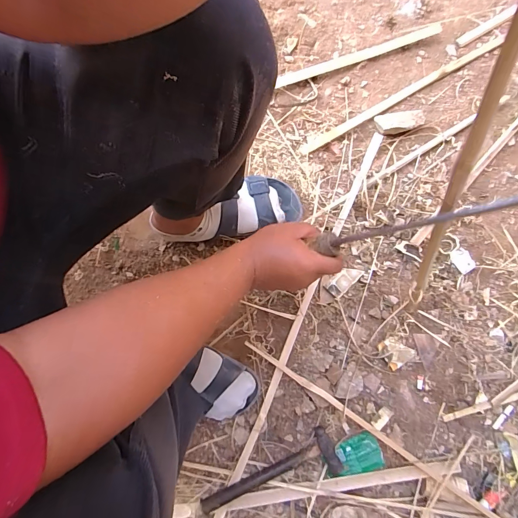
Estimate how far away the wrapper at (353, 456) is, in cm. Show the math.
Edges: (330, 464), (385, 464)
Real span ≈ 9.4 cm
Apparent span = 385 − 330 = 55 px
Focal length ≈ 340 px
Distance from the camera = focal length × real span / apparent span = 340 × 9.4 / 55 = 58.1 cm
